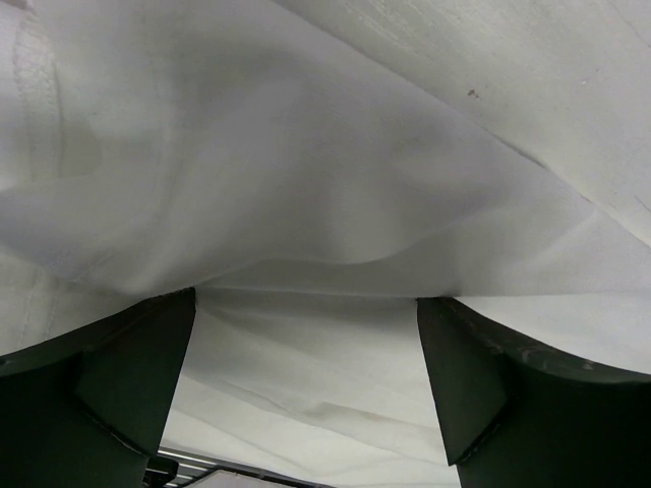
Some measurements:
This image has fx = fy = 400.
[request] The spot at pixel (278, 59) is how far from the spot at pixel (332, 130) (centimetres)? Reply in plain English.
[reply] The straight-line distance between the spot at pixel (332, 130) and the spot at pixel (278, 59) is 2.2 centimetres.
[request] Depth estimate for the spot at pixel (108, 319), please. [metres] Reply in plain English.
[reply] The spot at pixel (108, 319) lies at roughly 0.104 metres from the camera.
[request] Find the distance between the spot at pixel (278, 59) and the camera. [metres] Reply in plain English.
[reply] The range from the camera to the spot at pixel (278, 59) is 0.091 metres.
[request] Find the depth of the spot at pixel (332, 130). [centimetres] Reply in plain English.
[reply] Relative to the camera, the spot at pixel (332, 130) sits at a depth of 10.4 centimetres.
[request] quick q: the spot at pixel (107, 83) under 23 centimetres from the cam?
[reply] Yes.
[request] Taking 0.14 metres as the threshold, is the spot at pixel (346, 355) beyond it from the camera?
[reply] Yes.
